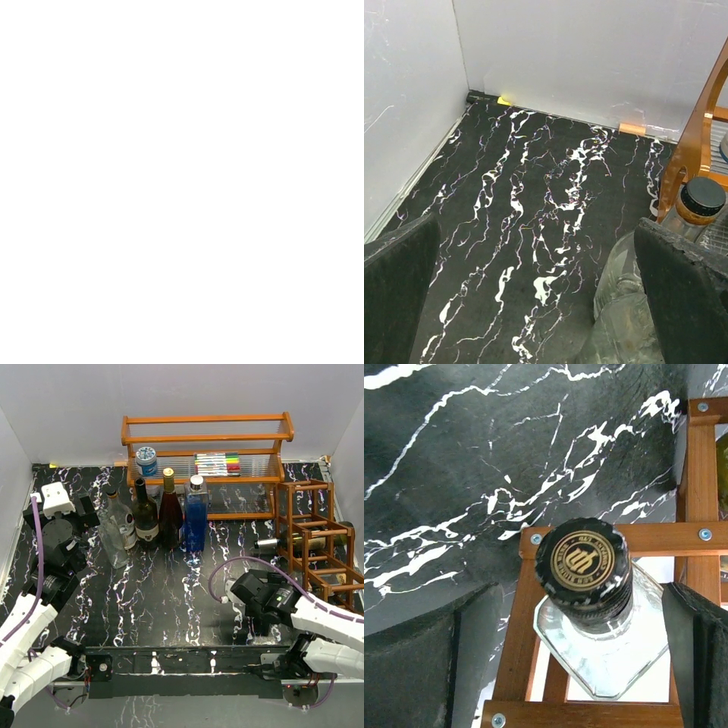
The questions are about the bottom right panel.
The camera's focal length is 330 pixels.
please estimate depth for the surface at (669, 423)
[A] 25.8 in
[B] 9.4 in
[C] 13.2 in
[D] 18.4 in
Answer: B
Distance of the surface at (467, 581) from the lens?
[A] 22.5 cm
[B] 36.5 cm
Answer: A
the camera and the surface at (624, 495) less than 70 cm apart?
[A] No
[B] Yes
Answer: B
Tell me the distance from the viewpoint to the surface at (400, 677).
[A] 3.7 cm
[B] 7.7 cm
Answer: B
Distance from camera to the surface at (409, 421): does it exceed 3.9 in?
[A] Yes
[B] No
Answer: A
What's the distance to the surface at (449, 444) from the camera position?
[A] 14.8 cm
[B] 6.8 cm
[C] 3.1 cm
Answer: A
